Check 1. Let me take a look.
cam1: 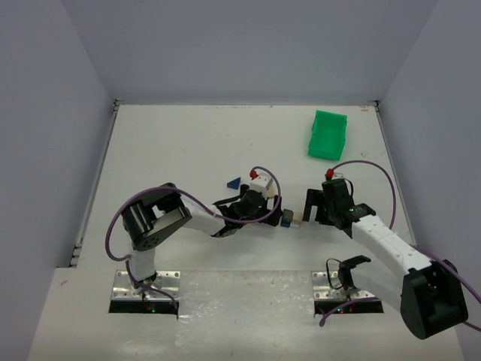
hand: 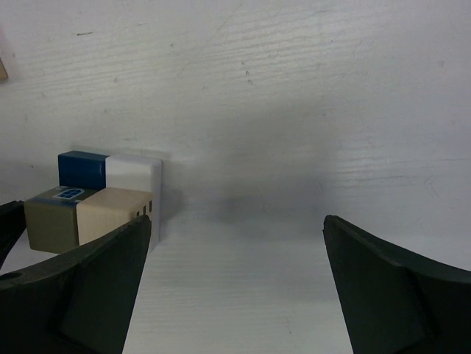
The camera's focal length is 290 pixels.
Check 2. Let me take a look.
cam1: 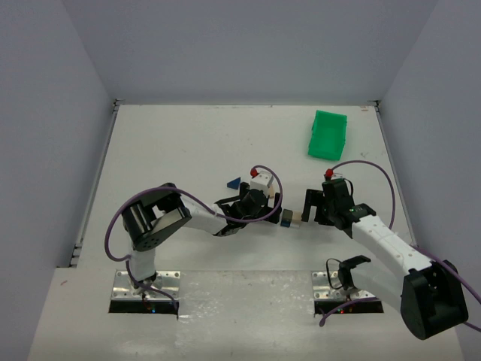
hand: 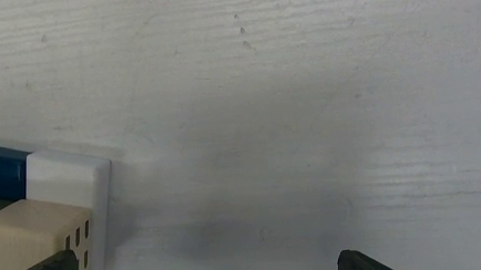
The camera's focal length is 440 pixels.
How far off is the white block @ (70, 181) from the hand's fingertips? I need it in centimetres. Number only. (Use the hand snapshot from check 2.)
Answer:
6.3
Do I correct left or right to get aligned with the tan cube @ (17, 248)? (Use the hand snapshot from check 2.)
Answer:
left
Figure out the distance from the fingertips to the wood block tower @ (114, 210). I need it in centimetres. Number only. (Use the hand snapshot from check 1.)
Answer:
6.3
